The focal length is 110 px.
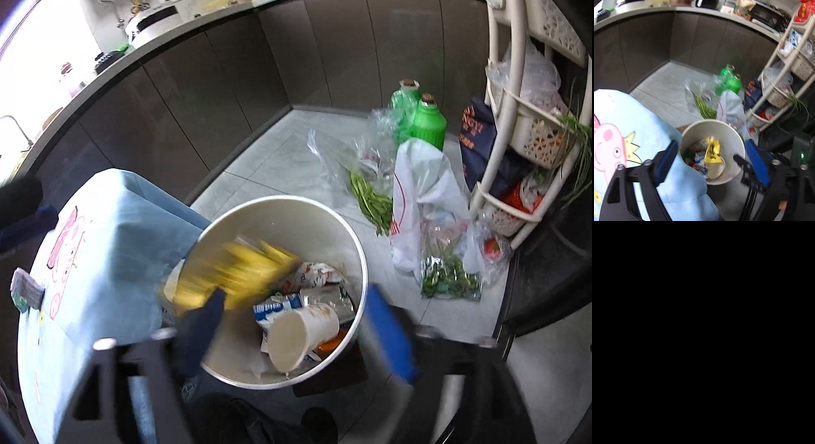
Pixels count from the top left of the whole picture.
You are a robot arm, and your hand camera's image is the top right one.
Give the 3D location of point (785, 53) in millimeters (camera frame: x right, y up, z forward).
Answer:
(467, 348, 420)

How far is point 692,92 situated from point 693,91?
1.3cm

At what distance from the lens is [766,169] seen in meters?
0.067

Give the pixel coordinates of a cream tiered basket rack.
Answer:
(800, 56)

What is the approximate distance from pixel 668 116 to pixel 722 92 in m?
0.484

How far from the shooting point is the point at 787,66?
1.354 ft

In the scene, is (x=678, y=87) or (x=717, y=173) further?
(x=678, y=87)

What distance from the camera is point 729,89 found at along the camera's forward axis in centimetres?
80.7

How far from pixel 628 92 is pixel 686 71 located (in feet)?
2.428

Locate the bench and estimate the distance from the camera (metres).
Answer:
[629,122], 0.176 metres

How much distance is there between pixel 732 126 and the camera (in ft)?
2.892

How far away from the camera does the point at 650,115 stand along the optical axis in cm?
19.9

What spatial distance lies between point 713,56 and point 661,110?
790 millimetres

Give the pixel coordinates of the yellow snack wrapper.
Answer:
(713, 151)

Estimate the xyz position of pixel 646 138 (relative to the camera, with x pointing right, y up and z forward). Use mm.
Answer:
(-107, -49, 168)

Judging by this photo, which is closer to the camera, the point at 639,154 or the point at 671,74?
the point at 639,154

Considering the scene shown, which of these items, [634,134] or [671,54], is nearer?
[634,134]

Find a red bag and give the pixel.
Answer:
(813, 9)

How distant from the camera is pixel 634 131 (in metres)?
0.169

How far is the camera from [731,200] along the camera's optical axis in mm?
543

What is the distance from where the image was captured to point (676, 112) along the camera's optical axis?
35.08 inches
